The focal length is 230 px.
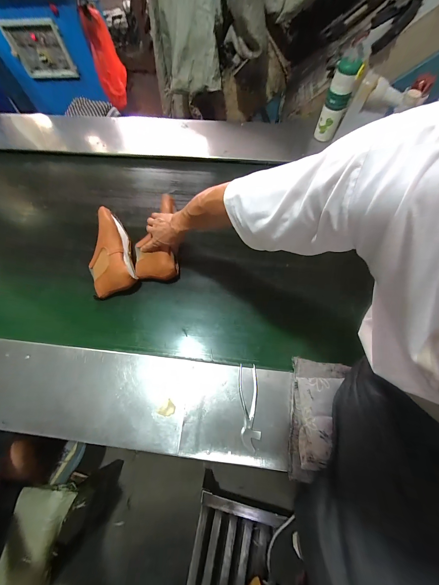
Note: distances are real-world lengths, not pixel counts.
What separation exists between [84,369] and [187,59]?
1268mm

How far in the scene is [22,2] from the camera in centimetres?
135.5

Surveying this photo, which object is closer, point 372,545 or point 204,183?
point 372,545

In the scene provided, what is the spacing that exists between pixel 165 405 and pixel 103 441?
6.41 inches

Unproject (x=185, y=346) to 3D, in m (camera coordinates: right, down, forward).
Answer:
(-0.100, 0.156, 0.653)

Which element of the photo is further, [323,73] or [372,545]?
[323,73]

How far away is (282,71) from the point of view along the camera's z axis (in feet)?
3.422

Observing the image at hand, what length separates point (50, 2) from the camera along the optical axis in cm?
134.4

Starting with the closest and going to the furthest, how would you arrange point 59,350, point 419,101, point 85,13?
point 59,350 < point 419,101 < point 85,13

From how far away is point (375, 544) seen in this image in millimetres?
395

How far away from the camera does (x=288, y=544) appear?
0.776 metres

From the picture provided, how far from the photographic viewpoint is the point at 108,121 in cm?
104.7

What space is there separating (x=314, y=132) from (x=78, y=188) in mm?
929

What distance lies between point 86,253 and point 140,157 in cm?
44.7

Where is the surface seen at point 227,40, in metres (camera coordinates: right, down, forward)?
(0.029, -1.023, 0.988)

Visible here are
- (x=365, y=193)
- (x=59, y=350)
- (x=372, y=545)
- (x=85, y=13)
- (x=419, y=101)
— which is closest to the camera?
(x=365, y=193)

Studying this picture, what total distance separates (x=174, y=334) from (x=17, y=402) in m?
0.430

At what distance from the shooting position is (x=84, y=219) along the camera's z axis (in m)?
0.868

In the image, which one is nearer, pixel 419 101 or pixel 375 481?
pixel 375 481

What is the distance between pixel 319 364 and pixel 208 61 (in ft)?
4.127

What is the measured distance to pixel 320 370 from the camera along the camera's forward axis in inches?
22.62

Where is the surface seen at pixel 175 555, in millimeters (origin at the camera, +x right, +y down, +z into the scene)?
(-210, 1223, 1012)

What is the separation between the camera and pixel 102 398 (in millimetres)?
569
